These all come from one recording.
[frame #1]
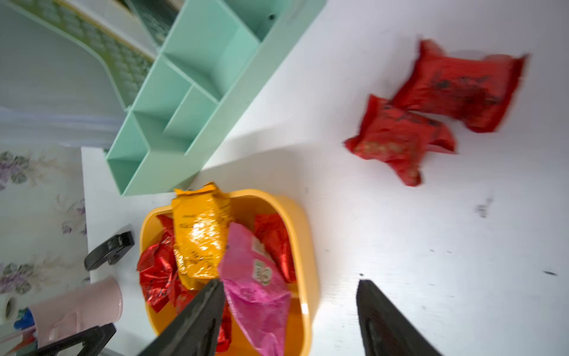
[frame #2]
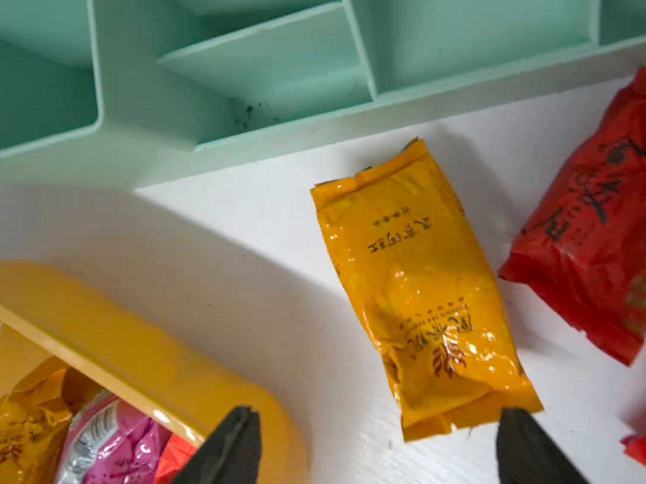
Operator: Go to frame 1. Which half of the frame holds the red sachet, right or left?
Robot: Right.
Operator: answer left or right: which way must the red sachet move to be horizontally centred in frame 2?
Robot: Left.
